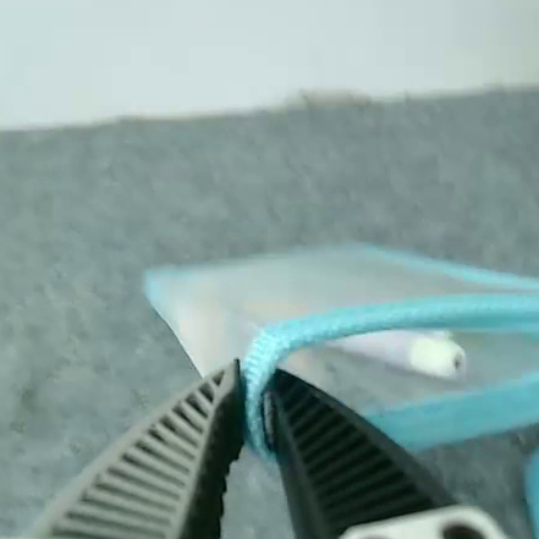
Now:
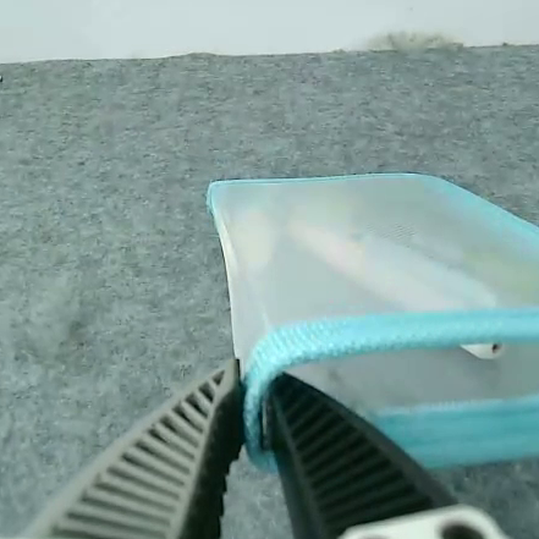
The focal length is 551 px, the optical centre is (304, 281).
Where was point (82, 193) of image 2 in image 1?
[25, 265]
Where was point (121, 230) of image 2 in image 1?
[66, 300]
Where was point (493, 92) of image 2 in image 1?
[400, 142]
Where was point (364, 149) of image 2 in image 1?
[288, 204]
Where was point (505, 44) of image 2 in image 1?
[407, 96]
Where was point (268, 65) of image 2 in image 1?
[194, 126]
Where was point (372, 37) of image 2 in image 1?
[289, 96]
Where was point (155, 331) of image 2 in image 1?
[103, 393]
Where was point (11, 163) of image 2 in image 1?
out of view
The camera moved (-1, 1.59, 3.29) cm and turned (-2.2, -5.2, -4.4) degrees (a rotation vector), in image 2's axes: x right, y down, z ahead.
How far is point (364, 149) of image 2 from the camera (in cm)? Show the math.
Same point in image 1: (288, 204)
Lens distortion: small
Without the rotation = (288, 204) rotated by (2.2, 5.2, 4.4) degrees = (345, 183)
Disparity in y = 183 − 149 = 34 px
Pixels from centre = 183 − 281 = -98 px
Depth = (focal length × move down − pixels from centre × move ahead) / disparity = (551 × 1.59 − (-98) × 3.29) / 34 = (876.09 − (-322.42)) / 34 = 1198.51 / 34 = 35.3 cm
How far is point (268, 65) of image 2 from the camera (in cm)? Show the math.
Same point in image 1: (194, 126)
Lens distortion: small
Without the rotation = (194, 126) rotated by (2.2, 5.2, 4.4) degrees = (257, 99)
Disparity in y = 99 − 65 = 34 px
Pixels from centre = 99 − 281 = -182 px
Depth = (focal length × move down − pixels from centre × move ahead) / disparity = (551 × 1.59 − (-182) × 3.29) / 34 = (876.09 − (-598.78)) / 34 = 1474.87 / 34 = 43.4 cm
